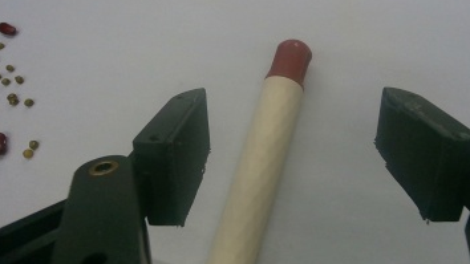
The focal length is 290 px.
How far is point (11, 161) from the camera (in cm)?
16.7
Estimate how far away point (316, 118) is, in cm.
17.0
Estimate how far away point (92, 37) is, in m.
0.21
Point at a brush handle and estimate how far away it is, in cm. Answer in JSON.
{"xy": [268, 150], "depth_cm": 15.2}
